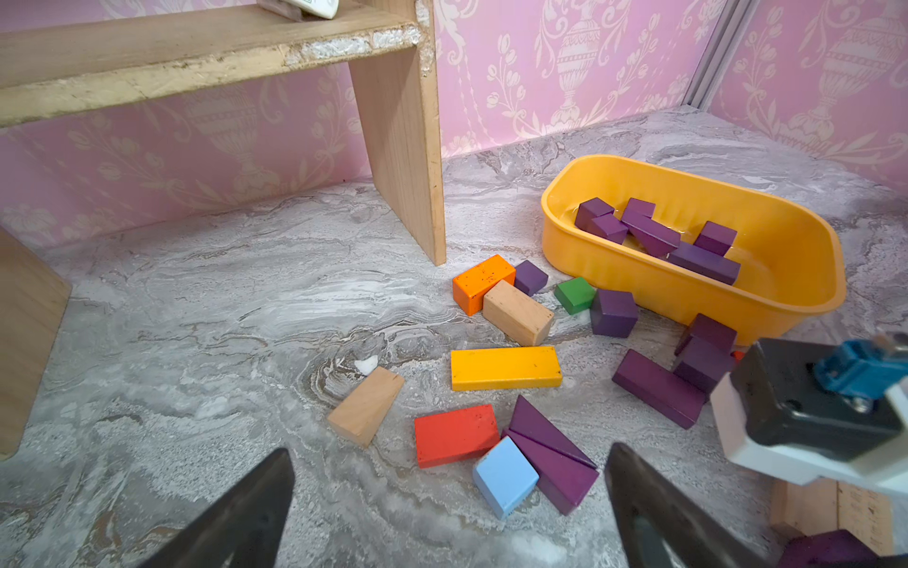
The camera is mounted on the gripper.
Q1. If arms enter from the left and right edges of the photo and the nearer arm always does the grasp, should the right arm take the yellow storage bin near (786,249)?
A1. Yes

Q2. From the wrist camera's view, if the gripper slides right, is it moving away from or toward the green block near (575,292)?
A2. Toward

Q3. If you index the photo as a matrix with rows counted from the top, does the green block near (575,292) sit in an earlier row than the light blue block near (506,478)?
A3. Yes

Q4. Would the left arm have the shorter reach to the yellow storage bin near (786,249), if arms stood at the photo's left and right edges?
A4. No

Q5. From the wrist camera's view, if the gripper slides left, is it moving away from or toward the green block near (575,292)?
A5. Away from

